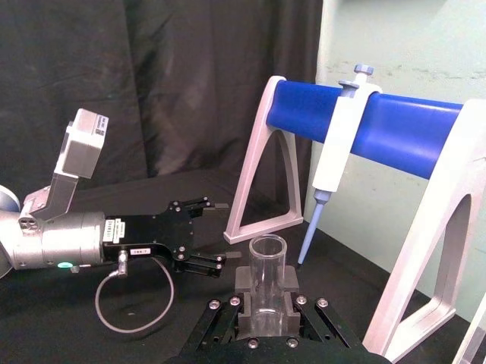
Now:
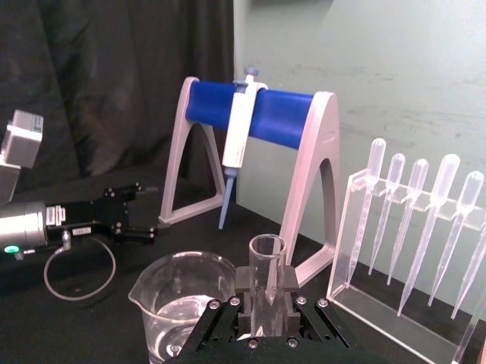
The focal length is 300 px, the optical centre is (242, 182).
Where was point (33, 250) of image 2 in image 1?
[89, 265]
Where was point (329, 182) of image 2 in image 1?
[460, 224]
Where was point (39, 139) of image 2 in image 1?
[99, 145]
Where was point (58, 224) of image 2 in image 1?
[116, 241]
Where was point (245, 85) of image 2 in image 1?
[355, 87]
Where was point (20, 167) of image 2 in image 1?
[77, 176]
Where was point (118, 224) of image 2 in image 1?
[182, 249]
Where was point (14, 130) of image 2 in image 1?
[72, 134]
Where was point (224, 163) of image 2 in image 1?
[315, 184]
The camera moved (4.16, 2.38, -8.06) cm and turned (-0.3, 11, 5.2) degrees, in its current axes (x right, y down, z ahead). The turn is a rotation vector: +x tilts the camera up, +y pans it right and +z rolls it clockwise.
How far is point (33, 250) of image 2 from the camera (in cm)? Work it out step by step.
Same point in image 1: (89, 265)
Lens distortion: small
Without the rotation = (89, 265) rotated by (0.3, -11, -5.2) degrees = (18, 292)
Disparity in y = 292 - 250 = 42 px
Pixels from centre = 292 - 182 = 110 px
Depth = (focal length * move down - pixels from centre * move ahead) / disparity = (300 * 2.38 - 110 * (-8.06)) / 42 = (714 - (-886.6)) / 42 = 1600.6 / 42 = 38.1 cm
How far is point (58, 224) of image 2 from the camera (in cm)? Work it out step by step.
Same point in image 1: (116, 241)
Lens distortion: small
Without the rotation = (116, 241) rotated by (0.3, -11, -5.2) degrees = (48, 261)
Disparity in y = 261 - 224 = 37 px
Pixels from centre = 261 - 182 = 79 px
Depth = (focal length * move down - pixels from centre * move ahead) / disparity = (300 * 2.38 - 79 * (-8.06)) / 37 = (714 - (-636.74)) / 37 = 1350.74 / 37 = 36.5 cm
